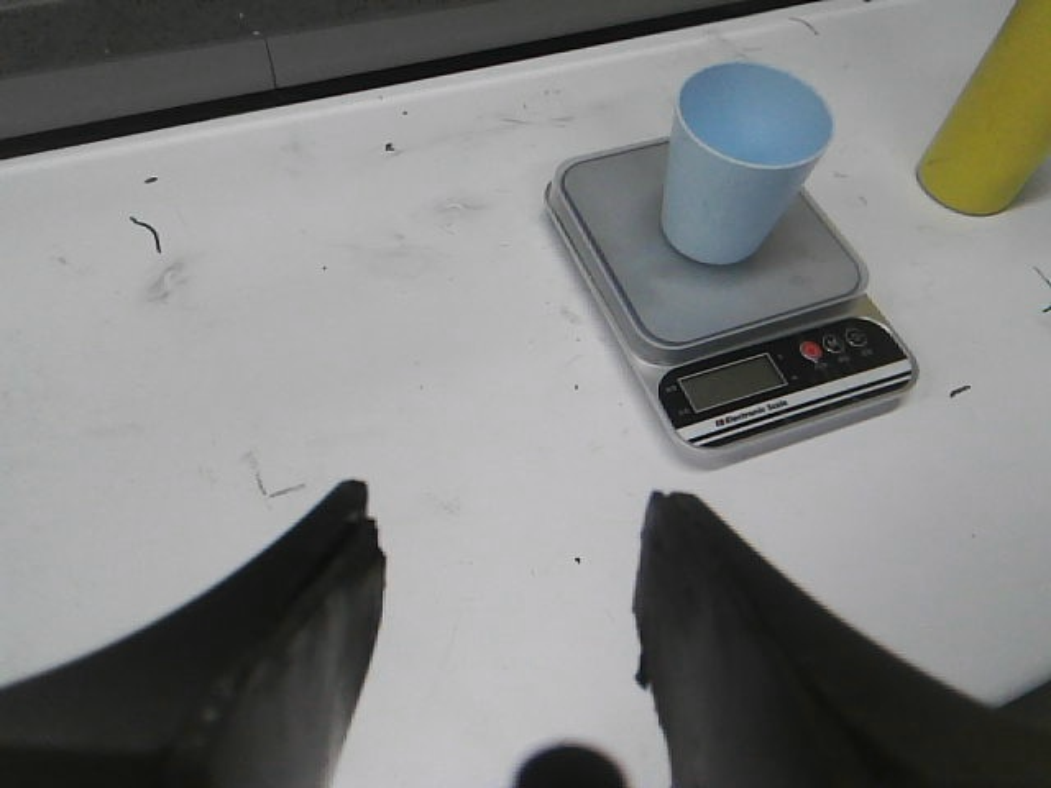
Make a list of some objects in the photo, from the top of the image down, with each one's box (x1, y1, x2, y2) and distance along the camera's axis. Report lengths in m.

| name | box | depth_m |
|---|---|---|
| yellow cylinder | [918, 0, 1051, 215] | 0.484 |
| light blue cup | [662, 62, 833, 264] | 0.428 |
| digital kitchen scale | [547, 141, 918, 465] | 0.433 |

